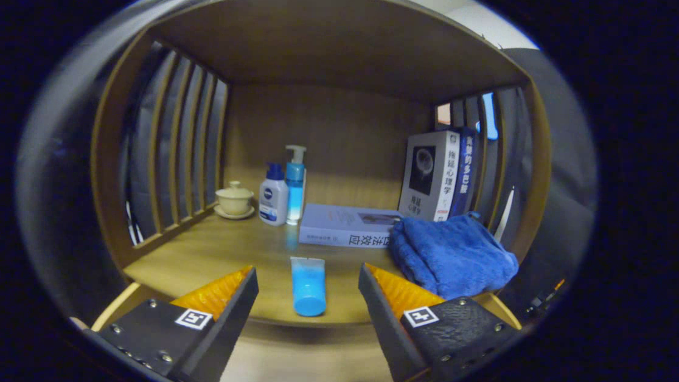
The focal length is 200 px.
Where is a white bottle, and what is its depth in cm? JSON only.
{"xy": [273, 195], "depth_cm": 38.8}
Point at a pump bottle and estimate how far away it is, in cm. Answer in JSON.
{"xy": [295, 184], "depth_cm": 40.5}
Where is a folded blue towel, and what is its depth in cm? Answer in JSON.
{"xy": [451, 255], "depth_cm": 18.4}
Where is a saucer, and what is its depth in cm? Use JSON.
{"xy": [235, 215], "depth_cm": 40.6}
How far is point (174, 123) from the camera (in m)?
0.246
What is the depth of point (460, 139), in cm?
27.4
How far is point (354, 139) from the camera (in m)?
0.454
